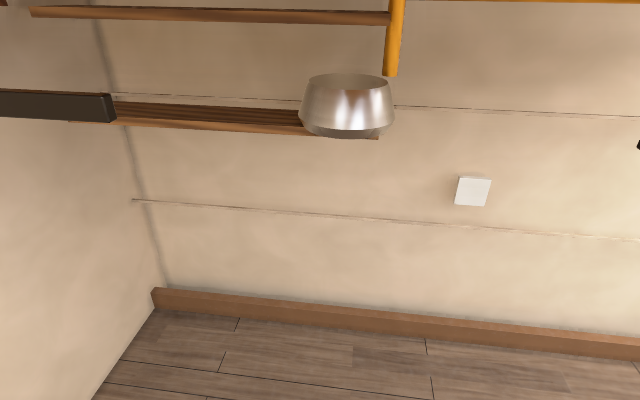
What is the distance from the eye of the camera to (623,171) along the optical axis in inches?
68.76

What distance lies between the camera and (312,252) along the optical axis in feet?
7.361

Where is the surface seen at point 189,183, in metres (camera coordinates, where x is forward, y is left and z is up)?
(2.105, 0.771, 0.097)

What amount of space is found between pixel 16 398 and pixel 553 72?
2648 mm

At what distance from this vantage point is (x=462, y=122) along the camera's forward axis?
172.8 cm

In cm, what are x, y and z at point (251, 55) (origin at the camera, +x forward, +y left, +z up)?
(169.9, 32.7, 68.9)

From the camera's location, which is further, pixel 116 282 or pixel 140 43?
pixel 116 282

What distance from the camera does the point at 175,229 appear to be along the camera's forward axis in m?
2.293

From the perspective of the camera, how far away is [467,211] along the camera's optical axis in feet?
6.440

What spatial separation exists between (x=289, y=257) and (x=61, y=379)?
1.280 meters

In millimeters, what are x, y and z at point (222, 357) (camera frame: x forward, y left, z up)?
(2104, 576, -930)

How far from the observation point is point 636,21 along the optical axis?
144.2cm

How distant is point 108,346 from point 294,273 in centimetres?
112.4

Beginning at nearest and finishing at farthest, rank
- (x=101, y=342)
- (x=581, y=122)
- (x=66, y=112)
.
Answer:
(x=66, y=112)
(x=581, y=122)
(x=101, y=342)

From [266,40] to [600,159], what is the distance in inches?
67.05

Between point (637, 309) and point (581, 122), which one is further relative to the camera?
point (637, 309)

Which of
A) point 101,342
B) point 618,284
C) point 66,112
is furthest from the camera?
point 618,284

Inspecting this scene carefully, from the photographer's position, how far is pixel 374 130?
119.9cm

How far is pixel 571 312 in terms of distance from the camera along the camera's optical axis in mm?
2218

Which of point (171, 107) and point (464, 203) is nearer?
point (171, 107)

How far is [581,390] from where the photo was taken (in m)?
1.956

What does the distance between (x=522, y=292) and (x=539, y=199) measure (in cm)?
65.8

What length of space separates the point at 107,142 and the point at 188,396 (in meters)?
1.407
